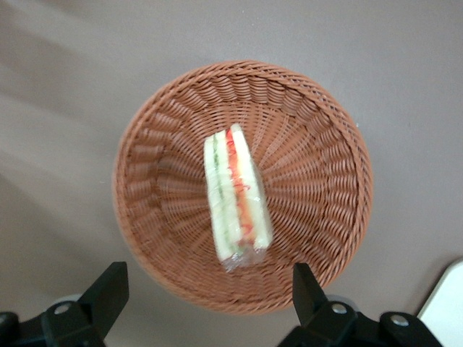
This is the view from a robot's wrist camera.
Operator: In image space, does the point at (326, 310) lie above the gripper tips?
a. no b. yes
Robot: a
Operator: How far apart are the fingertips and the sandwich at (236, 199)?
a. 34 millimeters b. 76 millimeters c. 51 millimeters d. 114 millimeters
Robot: d
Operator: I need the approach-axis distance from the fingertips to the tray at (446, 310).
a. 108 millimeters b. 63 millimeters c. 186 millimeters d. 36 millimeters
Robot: c
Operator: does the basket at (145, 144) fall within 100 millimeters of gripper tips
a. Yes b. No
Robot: b
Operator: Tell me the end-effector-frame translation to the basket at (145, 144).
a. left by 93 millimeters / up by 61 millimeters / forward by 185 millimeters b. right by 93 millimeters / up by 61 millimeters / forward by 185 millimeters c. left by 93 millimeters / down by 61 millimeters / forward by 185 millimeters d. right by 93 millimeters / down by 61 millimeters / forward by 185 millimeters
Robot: a
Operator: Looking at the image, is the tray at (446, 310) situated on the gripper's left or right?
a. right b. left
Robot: a
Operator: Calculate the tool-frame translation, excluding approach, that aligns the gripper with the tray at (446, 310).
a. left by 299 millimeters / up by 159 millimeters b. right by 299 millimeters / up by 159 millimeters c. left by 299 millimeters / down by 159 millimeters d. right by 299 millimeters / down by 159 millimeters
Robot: d
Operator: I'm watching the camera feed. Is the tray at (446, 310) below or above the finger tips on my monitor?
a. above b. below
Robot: b
